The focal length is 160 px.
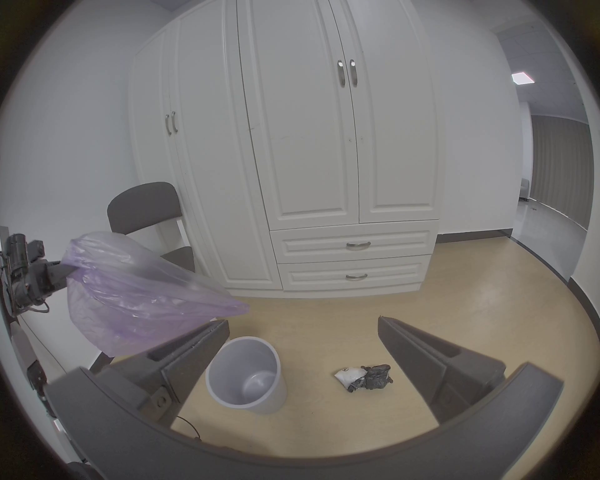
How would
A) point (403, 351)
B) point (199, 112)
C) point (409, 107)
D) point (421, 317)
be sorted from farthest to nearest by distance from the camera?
point (421, 317)
point (199, 112)
point (409, 107)
point (403, 351)

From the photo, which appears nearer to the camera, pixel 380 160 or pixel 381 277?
pixel 380 160

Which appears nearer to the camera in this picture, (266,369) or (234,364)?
(234,364)

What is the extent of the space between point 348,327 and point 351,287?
21.0 cm

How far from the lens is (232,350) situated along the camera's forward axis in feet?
1.488

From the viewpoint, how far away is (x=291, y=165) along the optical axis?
59.9 cm

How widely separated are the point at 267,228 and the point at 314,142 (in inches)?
16.19

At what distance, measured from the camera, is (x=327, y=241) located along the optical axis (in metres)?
0.723

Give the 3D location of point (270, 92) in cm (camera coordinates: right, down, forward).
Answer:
(-11.3, -55.7, 47.4)

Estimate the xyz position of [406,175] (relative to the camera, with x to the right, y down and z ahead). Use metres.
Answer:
(0.428, -0.260, 0.554)

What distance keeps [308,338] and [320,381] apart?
0.208 m

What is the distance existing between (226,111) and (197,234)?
626 mm

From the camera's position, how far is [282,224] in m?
0.715

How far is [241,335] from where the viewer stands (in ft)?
2.364

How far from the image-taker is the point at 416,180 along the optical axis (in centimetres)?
55.5

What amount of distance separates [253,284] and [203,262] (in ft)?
1.111

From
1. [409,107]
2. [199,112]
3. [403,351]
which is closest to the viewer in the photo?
[403,351]

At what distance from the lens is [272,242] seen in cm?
76.2

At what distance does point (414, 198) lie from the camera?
588mm

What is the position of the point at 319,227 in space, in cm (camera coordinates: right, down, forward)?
(8.4, -5.8, 69.7)

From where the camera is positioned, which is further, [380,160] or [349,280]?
[349,280]

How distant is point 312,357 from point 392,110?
1.027m

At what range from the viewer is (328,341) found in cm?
64.9
